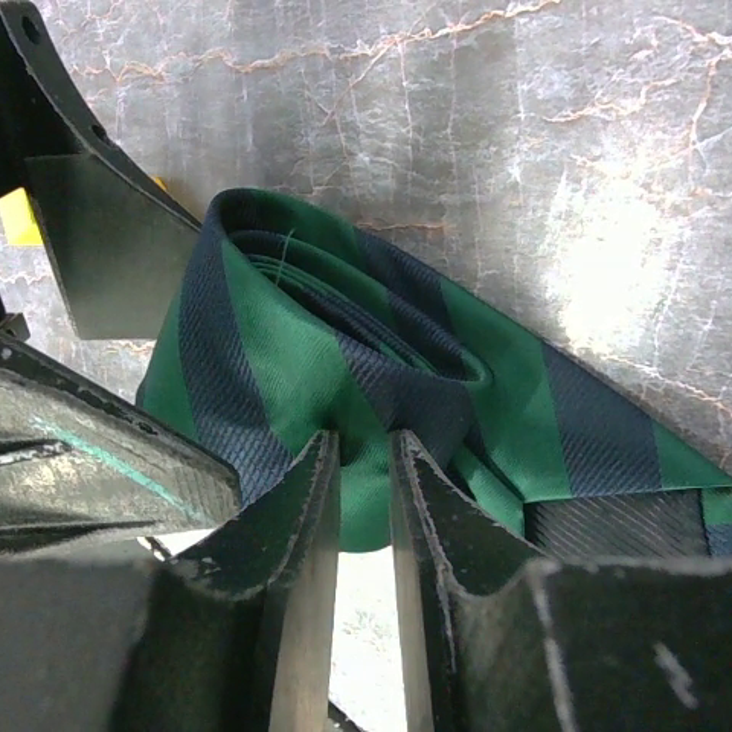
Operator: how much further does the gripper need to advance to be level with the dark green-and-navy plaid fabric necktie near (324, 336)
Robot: approx. 9 mm
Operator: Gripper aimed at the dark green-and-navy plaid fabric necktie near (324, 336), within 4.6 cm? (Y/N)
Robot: Y
